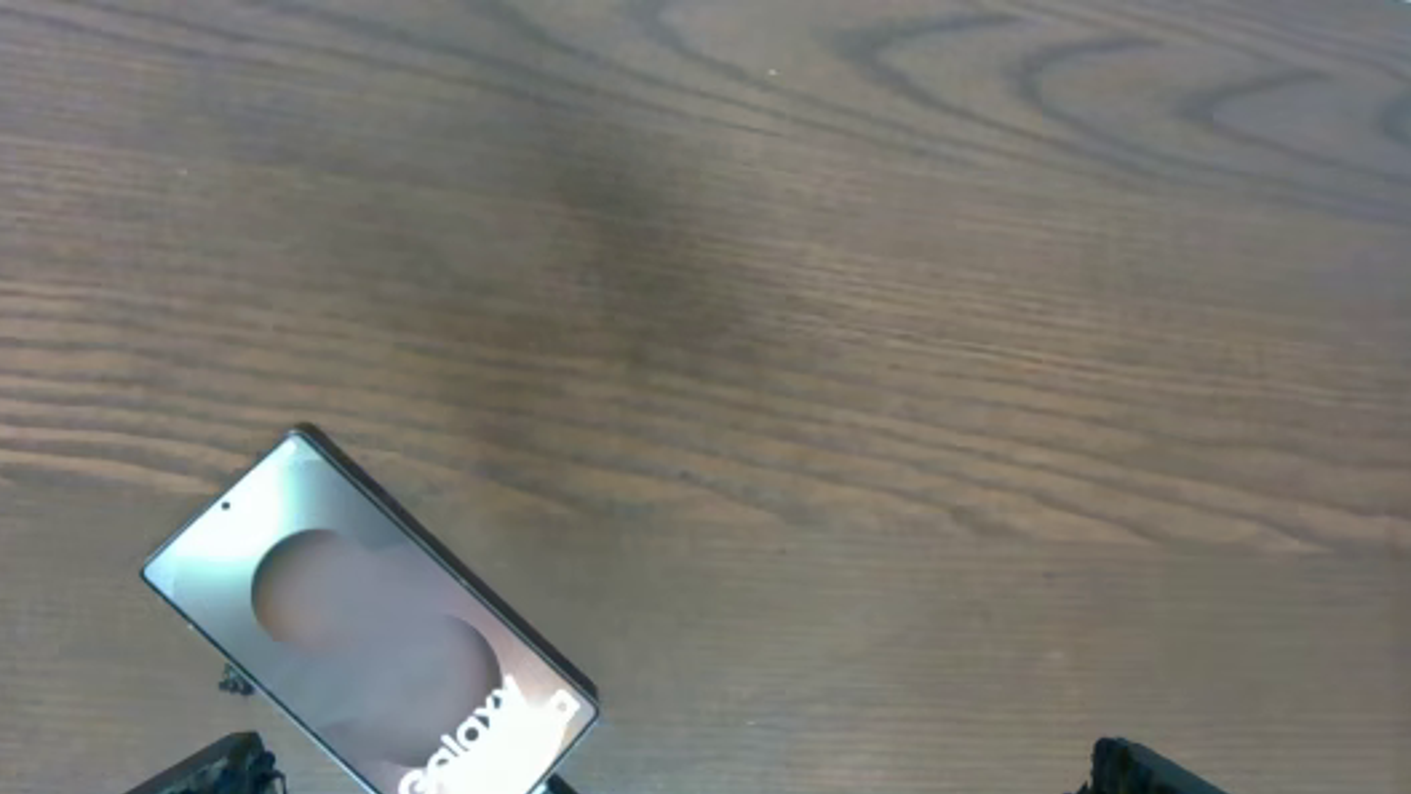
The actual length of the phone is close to sixteen centimetres.
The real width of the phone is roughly eight centimetres.
